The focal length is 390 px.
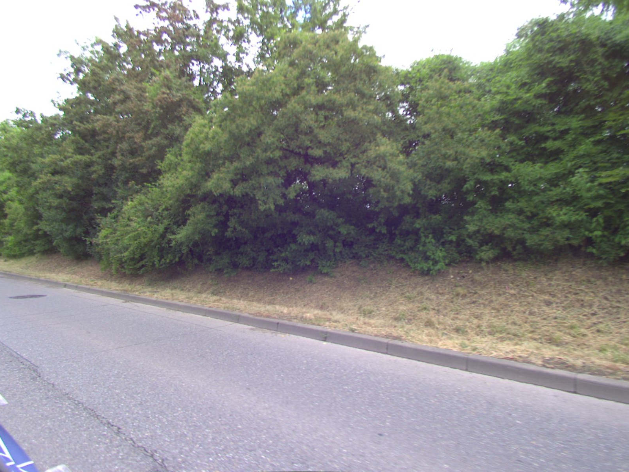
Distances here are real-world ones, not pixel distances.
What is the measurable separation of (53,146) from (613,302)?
21912 mm

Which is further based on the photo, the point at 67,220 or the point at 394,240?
the point at 67,220

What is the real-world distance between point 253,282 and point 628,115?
26.0ft

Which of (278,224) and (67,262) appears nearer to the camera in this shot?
(278,224)

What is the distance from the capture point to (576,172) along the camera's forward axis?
6.58 meters

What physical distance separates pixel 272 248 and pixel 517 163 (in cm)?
585

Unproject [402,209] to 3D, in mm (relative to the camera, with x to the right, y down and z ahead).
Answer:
(1959, -569, 8774)

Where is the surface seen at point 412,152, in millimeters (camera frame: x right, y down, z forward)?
(1833, -1536, 7420)

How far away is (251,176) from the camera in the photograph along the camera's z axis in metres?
8.18

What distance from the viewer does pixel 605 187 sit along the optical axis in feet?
19.5

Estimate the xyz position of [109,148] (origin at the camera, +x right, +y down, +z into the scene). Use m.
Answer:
(-8.57, -3.56, 16.15)

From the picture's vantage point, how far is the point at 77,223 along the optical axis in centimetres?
1732

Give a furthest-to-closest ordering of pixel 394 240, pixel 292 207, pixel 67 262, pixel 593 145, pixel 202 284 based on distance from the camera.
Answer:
pixel 67 262 → pixel 202 284 → pixel 292 207 → pixel 394 240 → pixel 593 145

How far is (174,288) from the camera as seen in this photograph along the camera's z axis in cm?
1107

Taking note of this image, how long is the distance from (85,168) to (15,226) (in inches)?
405

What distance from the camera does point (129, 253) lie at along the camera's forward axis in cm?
1290

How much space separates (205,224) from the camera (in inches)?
366

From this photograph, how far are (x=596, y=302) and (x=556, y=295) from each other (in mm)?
501

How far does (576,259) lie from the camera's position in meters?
6.48

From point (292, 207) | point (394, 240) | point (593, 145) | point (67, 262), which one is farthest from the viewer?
point (67, 262)

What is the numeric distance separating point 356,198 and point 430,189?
9.54 feet

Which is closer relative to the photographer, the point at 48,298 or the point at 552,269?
the point at 552,269

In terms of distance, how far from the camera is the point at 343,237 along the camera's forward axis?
8.76 m
